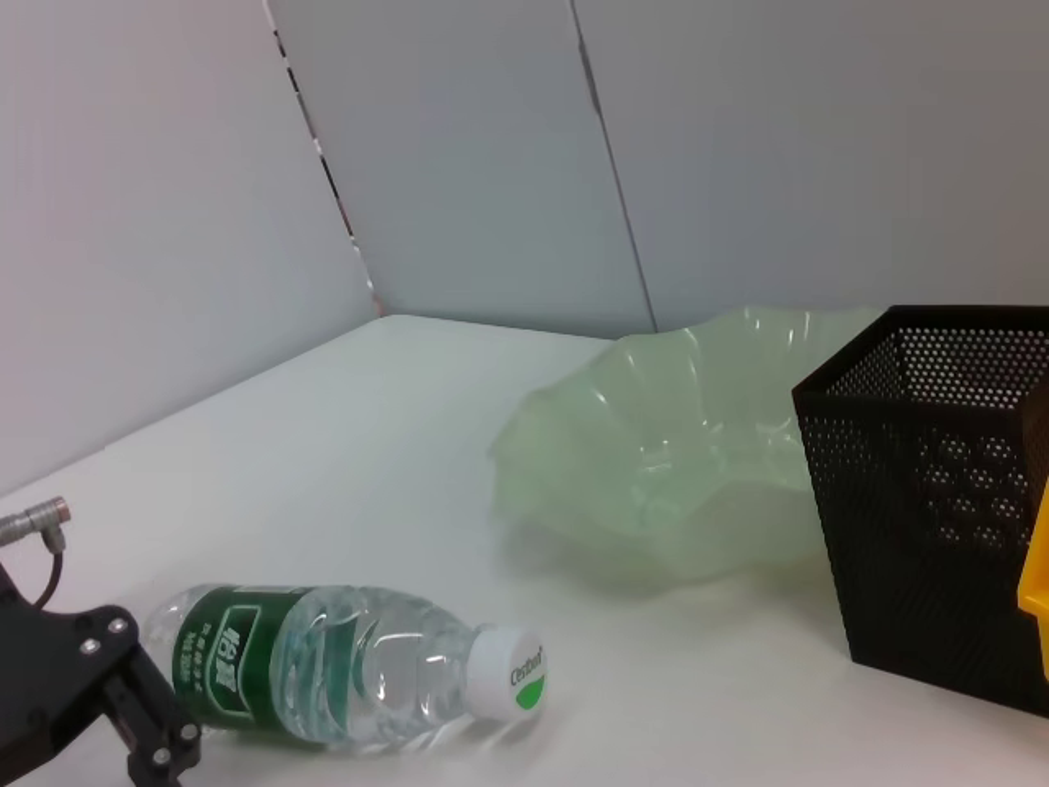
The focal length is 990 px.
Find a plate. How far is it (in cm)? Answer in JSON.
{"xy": [690, 476], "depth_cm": 52.0}
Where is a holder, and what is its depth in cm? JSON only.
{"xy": [936, 507], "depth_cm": 30.3}
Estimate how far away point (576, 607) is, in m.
0.44
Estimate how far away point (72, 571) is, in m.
0.64
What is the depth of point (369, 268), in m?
1.01
